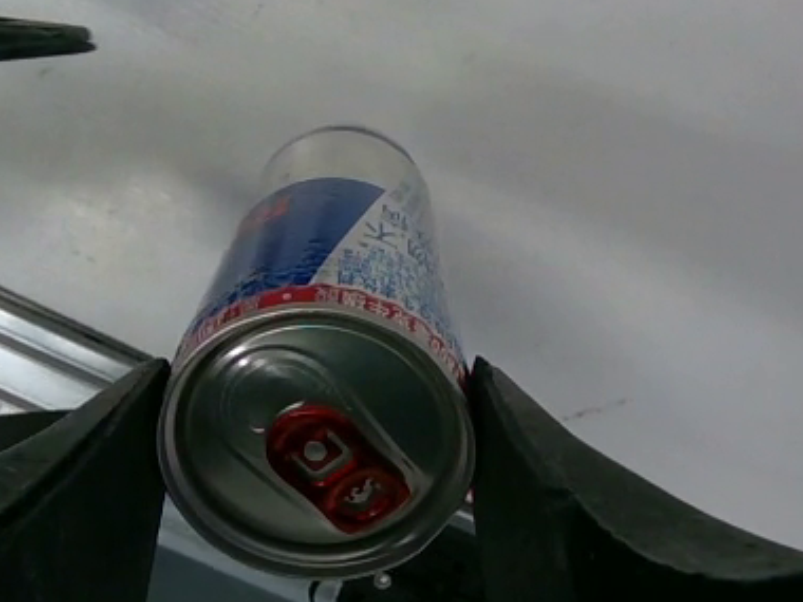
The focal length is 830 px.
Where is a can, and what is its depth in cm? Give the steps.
Pixel: (315, 431)
Edges: (174, 372), (455, 338)
Apparent size = √((455 − 174)² + (372 − 338)²) = 283 px
True size ≈ 4.5 cm
Distance = focal length × true size ÷ apparent size = 830 × 4.5 ÷ 283 = 13.2 cm
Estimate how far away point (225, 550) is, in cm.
13.7
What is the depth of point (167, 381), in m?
0.140
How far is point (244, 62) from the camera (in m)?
0.394
